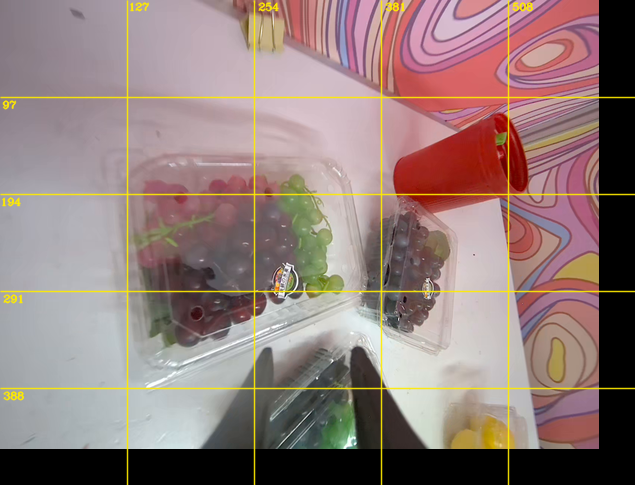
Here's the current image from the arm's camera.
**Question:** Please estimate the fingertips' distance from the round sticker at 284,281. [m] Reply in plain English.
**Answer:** 0.141 metres in a straight line.

